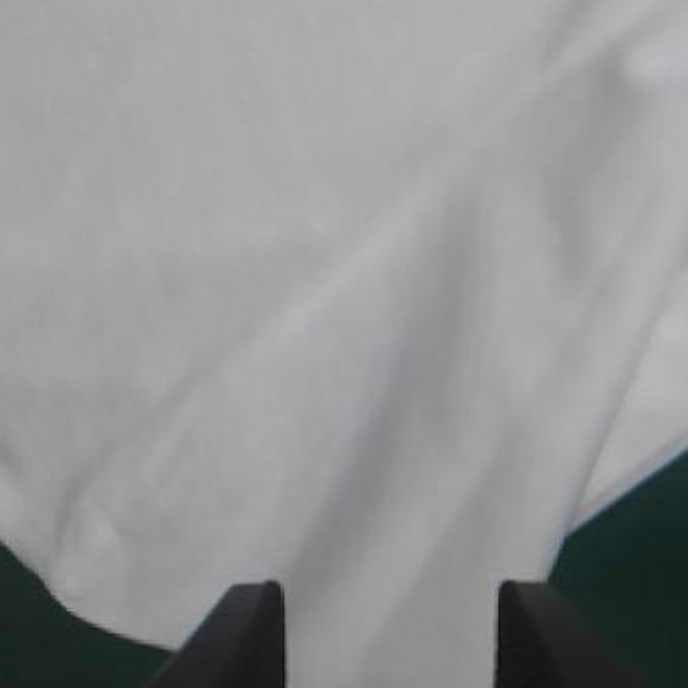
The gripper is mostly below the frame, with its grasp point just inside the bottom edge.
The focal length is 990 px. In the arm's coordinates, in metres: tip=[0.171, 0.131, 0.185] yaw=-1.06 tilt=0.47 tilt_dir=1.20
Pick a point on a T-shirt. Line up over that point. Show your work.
T-shirt: pixel (293, 261)
Going straight down, the gripper lands at: (518, 541)
Error right in the picture ≈ -0.058 m
Error up in the picture ≈ 0.064 m
Picture right, in the arm's axes = (cos(yaw), sin(yaw)) = (cos(-1.06), sin(-1.06)) = (0.489, -0.872)
Picture up, in the arm's axes = (-sin(yaw), cos(yaw)) = (0.872, 0.489)
Move = error right * picture right + error up * picture up = -0.058 * (0.489, -0.872) + 0.064 * (0.872, 0.489) = (0.027, 0.082) m
Goal = tip + move = (0.171, 0.131) + (0.027, 0.082) = (0.198, 0.213) m
Distance to move = sqrt(0.027^2 + 0.082^2) = 0.086 m
Lined up to begin with (within 0.02 m)? 0.086 >= 0.02, so no
